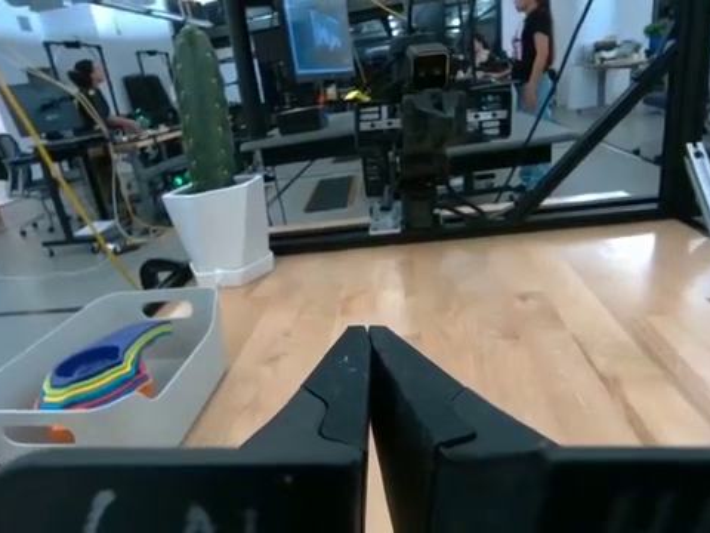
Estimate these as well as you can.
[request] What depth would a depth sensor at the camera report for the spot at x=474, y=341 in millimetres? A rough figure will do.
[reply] 465 mm
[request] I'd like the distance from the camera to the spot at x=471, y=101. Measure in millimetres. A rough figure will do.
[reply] 555 mm
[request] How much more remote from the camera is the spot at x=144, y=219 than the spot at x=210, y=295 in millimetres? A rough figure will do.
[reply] 4014 mm
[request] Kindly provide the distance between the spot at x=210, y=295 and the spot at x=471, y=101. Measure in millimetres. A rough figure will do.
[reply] 360 mm
